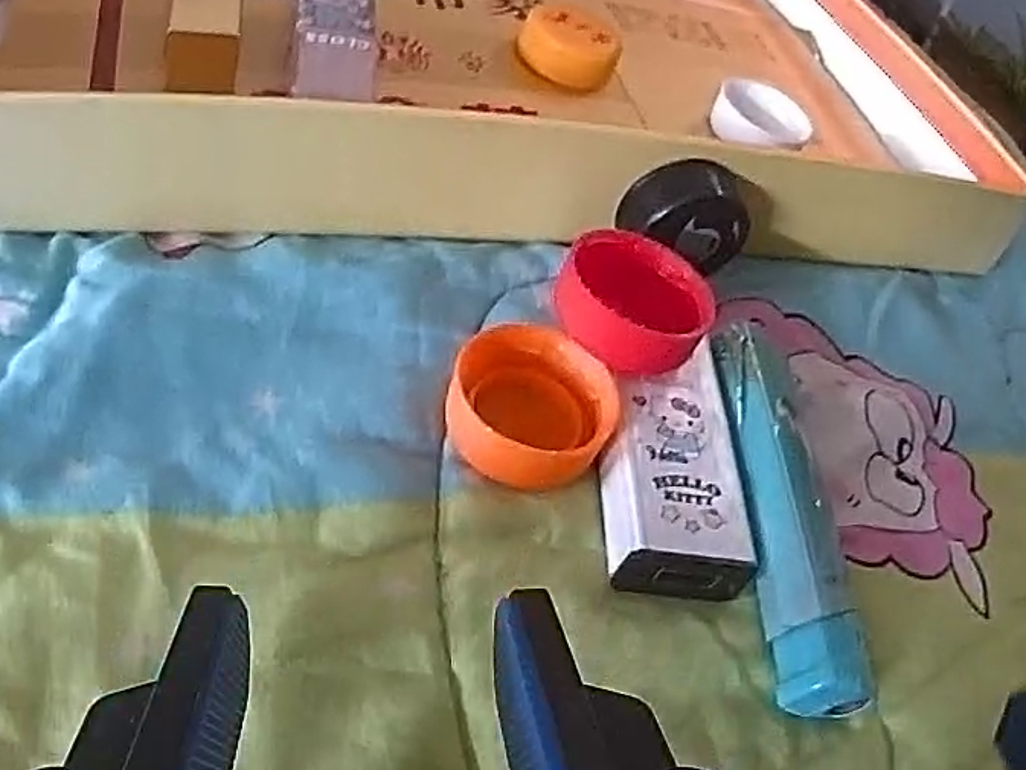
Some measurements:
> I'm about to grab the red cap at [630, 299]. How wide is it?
3.0 centimeters
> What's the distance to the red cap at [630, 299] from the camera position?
17.9 centimeters
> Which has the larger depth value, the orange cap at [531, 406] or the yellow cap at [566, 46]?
the yellow cap
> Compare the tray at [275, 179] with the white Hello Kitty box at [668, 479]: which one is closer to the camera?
the white Hello Kitty box
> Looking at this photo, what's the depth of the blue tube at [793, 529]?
15.2 centimeters
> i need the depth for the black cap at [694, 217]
19.5 centimeters
